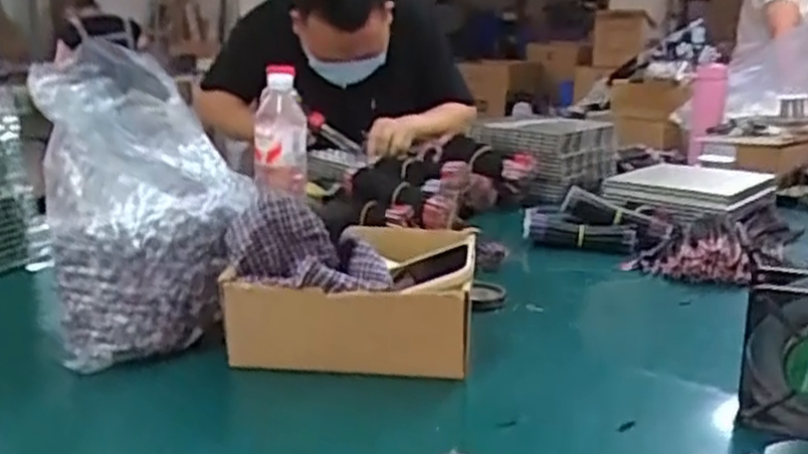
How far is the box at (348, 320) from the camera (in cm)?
73.8
